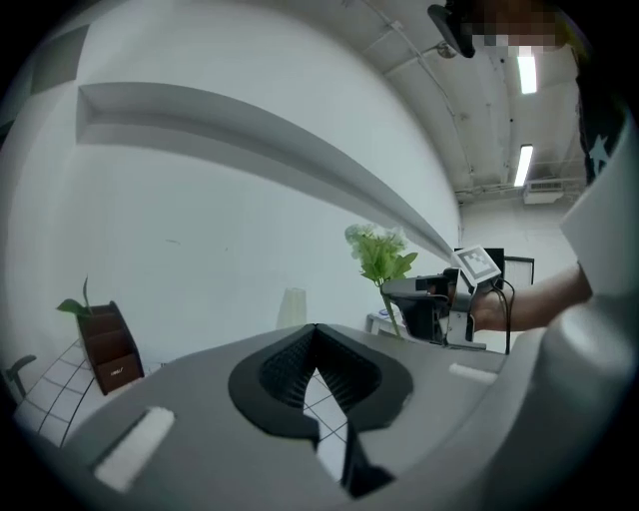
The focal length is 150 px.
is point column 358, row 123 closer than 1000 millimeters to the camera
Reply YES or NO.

YES.

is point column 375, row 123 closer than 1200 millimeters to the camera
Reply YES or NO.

YES.

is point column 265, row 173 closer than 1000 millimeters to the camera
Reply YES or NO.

YES.

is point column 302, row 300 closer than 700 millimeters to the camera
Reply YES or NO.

YES.

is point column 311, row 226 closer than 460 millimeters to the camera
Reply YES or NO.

NO.

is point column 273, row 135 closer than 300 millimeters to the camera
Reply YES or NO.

NO.

